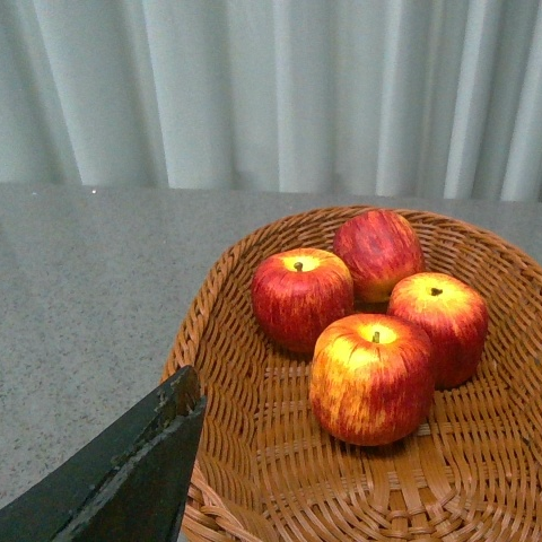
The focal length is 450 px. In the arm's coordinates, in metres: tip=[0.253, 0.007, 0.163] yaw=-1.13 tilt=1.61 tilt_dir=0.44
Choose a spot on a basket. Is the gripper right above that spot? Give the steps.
Basket: pixel (492, 469)
Where the gripper would land: below the picture
Gap right in the picture ≈ 0.079 m
Gap up in the picture ≈ 0.087 m
Picture right, in the arm's axes = (cos(yaw), sin(yaw)) = (cos(-1.13), sin(-1.13)) = (0.427, -0.904)
Picture up, in the arm's axes = (-sin(yaw), cos(yaw)) = (0.904, 0.427)
Move = gap right * picture right + gap up * picture up = 0.079 * (0.427, -0.904) + 0.087 * (0.904, 0.427) = (0.112, -0.034) m
Target = tip + move = (0.253, 0.007) + (0.112, -0.034) = (0.365, -0.027) m
Distance to move = sqrt(0.112^2 + (-0.034)^2) = 0.117 m
Lined up (within 0.02 m)? 0.117 >= 0.02, so no
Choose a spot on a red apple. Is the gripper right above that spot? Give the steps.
Red apple: pixel (302, 288)
Where the gripper would land: below the picture
Gap right in the picture ≈ -0.029 m
Gap up in the picture ≈ 0.174 m
Picture right, in the arm's axes = (cos(yaw), sin(yaw)) = (cos(-1.13), sin(-1.13)) = (0.427, -0.904)
Picture up, in the arm's axes = (-sin(yaw), cos(yaw)) = (0.904, 0.427)
Move = gap right * picture right + gap up * picture up = -0.029 * (0.427, -0.904) + 0.174 * (0.904, 0.427) = (0.145, 0.101) m
Target = tip + move = (0.253, 0.007) + (0.145, 0.101) = (0.398, 0.108) m
Distance to move = sqrt(0.145^2 + 0.101^2) = 0.177 m
Lined up (within 0.02 m)? 0.177 >= 0.02, so no
